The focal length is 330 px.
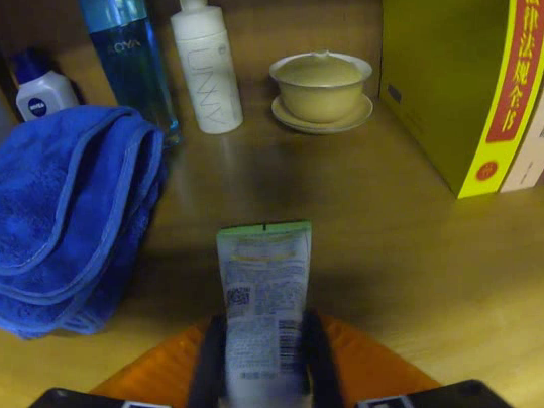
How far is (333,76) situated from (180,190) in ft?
0.592

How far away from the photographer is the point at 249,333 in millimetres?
118

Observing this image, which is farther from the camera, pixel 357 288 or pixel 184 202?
pixel 184 202

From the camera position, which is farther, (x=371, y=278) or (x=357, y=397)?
(x=371, y=278)

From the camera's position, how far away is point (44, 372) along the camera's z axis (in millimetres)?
162

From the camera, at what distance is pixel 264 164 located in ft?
0.987

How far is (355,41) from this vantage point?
0.307m

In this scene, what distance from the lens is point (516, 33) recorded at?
0.420 feet

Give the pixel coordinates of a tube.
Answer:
(264, 288)

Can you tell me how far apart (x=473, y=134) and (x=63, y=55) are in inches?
15.47

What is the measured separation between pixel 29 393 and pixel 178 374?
17.5 cm

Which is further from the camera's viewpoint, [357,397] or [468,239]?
[468,239]

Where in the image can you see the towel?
(51, 218)

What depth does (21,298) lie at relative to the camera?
0.454ft

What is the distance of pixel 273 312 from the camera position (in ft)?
0.403

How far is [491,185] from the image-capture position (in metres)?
0.236

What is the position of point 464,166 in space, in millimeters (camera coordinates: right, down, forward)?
(151, -32, 226)

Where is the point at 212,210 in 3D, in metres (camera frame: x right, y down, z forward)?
(-0.048, 0.006, 0.265)

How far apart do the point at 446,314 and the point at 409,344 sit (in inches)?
1.32
